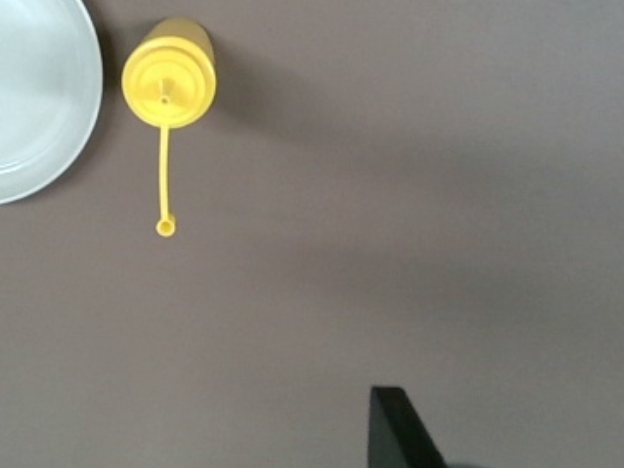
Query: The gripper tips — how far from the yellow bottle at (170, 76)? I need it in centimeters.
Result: Something like 19.0 cm.
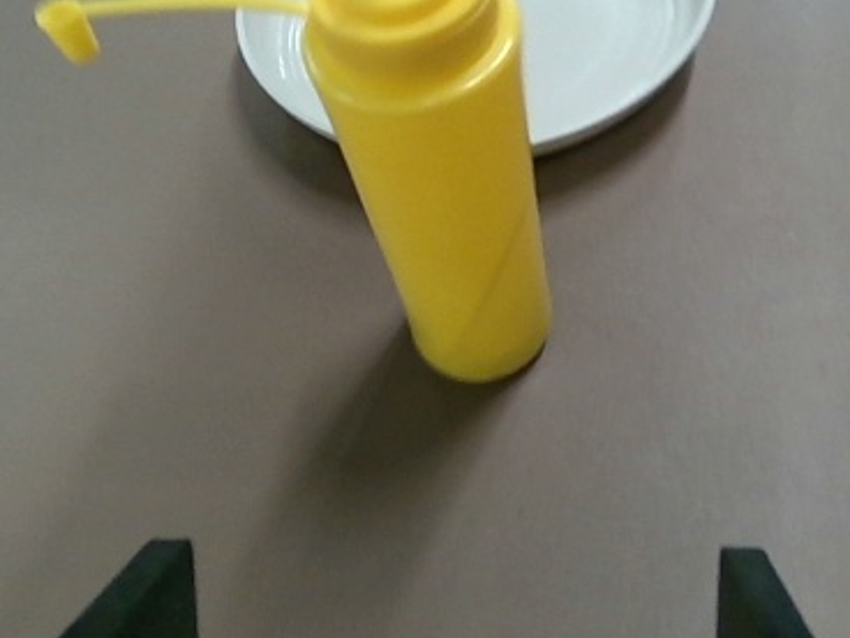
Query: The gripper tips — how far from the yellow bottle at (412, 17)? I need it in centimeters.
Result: Something like 10.3 cm.
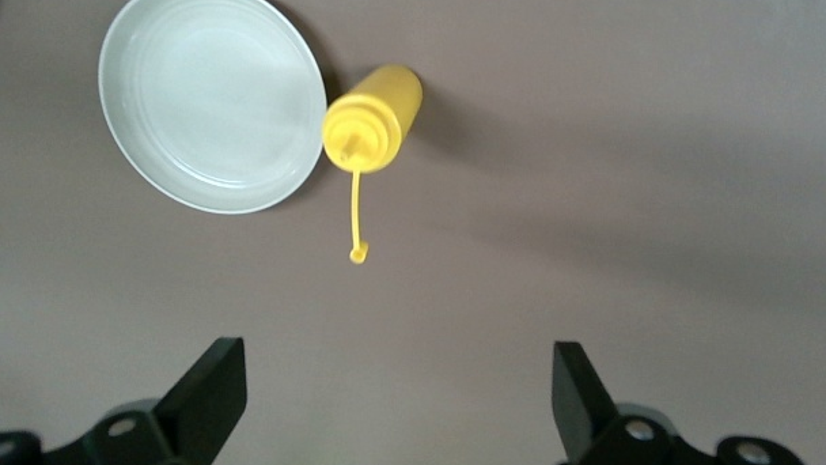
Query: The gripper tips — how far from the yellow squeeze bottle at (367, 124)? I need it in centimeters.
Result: Something like 15.7 cm.
